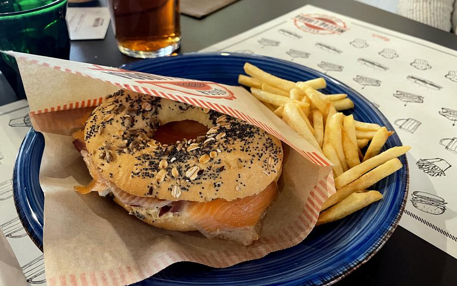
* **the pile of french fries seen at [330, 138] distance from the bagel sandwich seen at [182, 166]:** 0.099 m
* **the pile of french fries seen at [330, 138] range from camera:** 0.343 m
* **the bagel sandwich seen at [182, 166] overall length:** 0.127 m
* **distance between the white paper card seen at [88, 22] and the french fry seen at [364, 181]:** 0.369 m
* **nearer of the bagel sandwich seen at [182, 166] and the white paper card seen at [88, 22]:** the bagel sandwich
